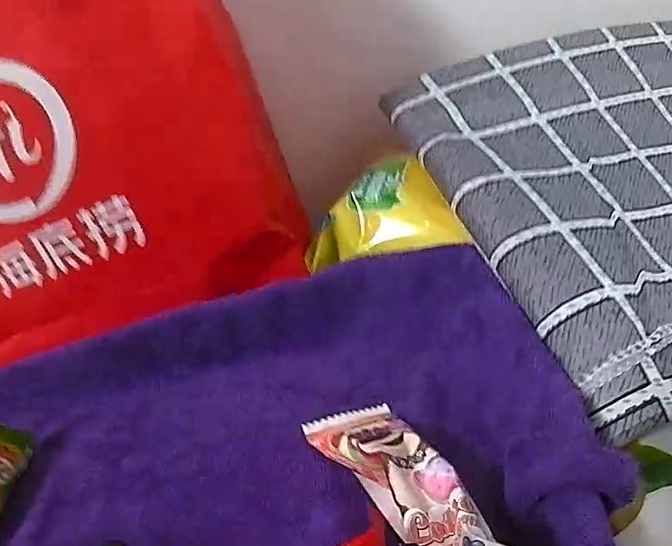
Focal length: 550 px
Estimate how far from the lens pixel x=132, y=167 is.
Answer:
Around 23.2 cm.
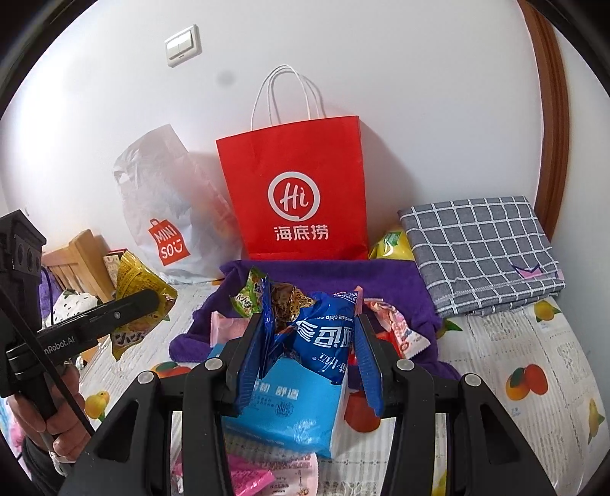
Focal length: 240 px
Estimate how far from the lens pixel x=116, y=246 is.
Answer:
Around 66.4 cm.
